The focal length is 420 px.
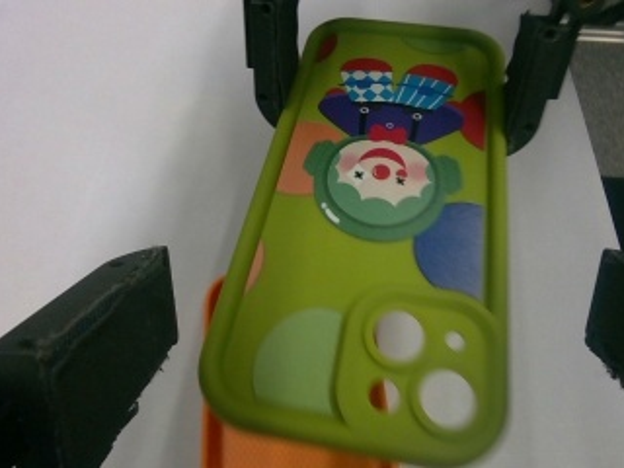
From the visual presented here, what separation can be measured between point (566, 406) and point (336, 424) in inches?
5.72

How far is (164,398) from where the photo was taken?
0.188 metres

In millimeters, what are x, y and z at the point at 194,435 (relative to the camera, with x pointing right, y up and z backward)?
(-49, -85, -181)

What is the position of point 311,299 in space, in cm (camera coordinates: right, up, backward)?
(0.0, -1.5, -9.5)

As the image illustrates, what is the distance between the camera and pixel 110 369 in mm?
79

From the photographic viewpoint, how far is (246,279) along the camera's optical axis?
9.9cm

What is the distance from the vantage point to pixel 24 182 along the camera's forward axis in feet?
0.806

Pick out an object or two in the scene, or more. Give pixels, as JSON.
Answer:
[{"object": "orange case", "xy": [252, 443]}]

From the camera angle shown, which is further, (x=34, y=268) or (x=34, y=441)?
(x=34, y=268)

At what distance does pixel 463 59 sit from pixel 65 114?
236mm

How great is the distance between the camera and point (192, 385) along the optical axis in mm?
190

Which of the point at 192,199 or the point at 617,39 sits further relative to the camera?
the point at 617,39

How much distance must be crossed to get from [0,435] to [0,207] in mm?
218

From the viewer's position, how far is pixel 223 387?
0.087m

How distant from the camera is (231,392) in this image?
0.285 ft

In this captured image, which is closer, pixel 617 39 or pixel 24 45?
pixel 24 45

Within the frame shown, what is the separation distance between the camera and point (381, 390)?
3.34 inches

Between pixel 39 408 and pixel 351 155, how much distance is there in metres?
0.089
